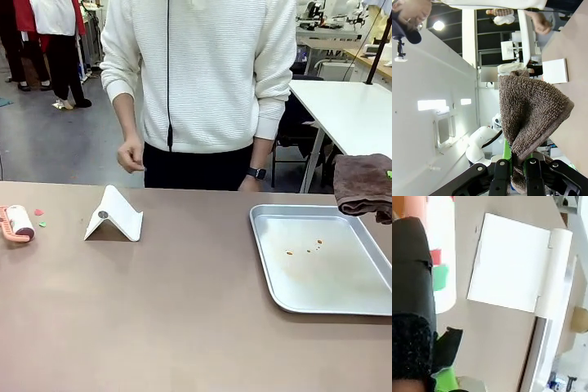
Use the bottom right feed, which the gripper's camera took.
- Please compare point (534,303) and point (538,373) and say which is nearer to the camera.
= point (534,303)
- Work out how far point (563,378) is from the camera's viewpoint. Report lengths in inches.
= 118
- camera distance: point (412,253) less than point (500,343)?
= yes
- Give me the range from the camera to point (403,287). Report lengths in inches.
= 5
- please estimate depth for point (504,328)
Report lengths in inches.
= 23
- How much is the distance from point (403,287) to point (500,343)? Report lengths in inches.
= 19
